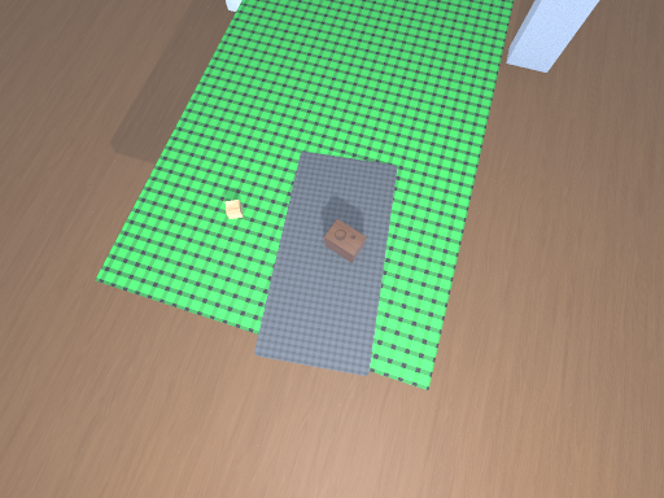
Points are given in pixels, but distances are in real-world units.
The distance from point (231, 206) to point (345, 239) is 9.8 in.
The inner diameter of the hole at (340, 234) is 0.9 in.
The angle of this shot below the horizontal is 72 deg.
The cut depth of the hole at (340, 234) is 0.3 in.
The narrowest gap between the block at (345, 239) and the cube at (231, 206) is 7.3 in.
